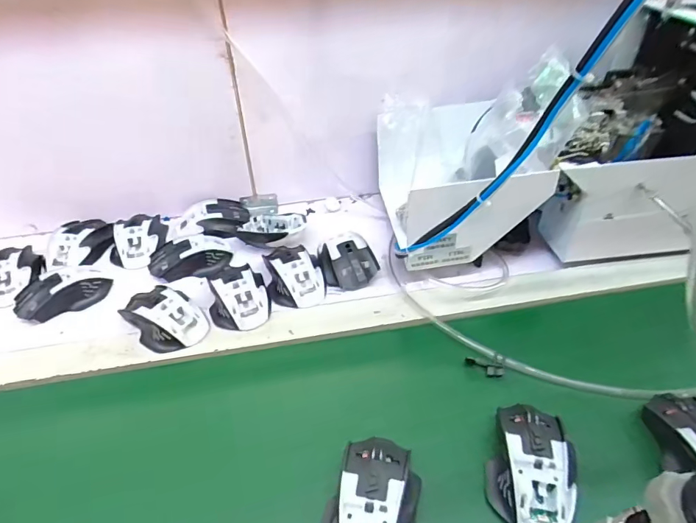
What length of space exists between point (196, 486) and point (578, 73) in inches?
26.14

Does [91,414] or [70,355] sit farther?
[91,414]

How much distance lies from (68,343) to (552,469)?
54.5 centimetres

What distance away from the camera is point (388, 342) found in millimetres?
605

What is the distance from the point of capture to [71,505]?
0.564 meters

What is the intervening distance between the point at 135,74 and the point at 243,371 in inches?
17.59

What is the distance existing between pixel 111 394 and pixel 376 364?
370mm

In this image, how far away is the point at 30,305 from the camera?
1.802ft

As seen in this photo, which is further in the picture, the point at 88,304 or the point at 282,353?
the point at 282,353

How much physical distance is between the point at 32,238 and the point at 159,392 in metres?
0.320

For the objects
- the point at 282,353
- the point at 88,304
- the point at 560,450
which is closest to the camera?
the point at 560,450

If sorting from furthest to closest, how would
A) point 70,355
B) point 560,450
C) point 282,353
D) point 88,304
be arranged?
point 282,353 > point 88,304 > point 70,355 > point 560,450

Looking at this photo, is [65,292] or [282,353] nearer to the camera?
[65,292]

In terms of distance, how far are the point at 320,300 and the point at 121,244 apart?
1.003 feet

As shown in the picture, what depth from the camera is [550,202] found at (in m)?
0.611

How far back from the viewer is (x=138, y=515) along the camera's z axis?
59.0 centimetres

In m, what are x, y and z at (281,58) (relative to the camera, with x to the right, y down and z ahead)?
(-0.092, -0.281, 0.613)

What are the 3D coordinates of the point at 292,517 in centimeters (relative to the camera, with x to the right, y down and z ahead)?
(-7.7, 35.6, 61.5)

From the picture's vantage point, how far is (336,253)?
59.3cm

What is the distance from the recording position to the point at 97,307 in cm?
57.6

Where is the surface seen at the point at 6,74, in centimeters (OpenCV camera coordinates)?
(-44.8, -24.6, 58.0)

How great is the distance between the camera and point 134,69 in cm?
59.8

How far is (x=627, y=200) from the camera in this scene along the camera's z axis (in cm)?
54.8
